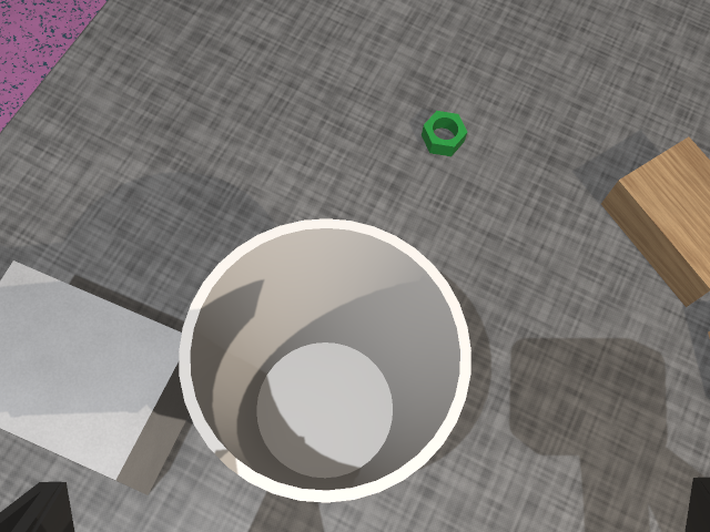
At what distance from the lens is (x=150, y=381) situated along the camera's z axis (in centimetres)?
24.4

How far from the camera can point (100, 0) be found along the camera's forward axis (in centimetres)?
110.1

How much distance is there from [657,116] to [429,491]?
7.51 inches

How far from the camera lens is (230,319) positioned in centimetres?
23.9

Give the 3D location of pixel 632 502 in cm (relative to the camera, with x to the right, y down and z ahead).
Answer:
(10.0, 8.5, 28.2)

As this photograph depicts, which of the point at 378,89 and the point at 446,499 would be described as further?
the point at 378,89

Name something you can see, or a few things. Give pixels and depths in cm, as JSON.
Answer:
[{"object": "cup", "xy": [324, 360], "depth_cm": 29.2}, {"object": "nut", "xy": [449, 124], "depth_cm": 33.2}, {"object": "block", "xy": [71, 377], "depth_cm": 24.4}]

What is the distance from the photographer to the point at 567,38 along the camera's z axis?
0.356 m

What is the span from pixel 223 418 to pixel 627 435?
15.3 centimetres

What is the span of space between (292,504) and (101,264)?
0.386 ft

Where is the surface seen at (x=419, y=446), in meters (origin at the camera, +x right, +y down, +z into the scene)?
(0.018, 0.049, 0.213)

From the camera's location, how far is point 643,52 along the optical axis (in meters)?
0.355

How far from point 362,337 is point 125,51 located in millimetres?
168

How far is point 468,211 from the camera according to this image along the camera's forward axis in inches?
12.67

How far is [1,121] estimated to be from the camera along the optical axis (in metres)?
1.025

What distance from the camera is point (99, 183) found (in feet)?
1.049

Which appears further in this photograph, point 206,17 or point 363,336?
point 206,17

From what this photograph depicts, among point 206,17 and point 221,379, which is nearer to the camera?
point 221,379
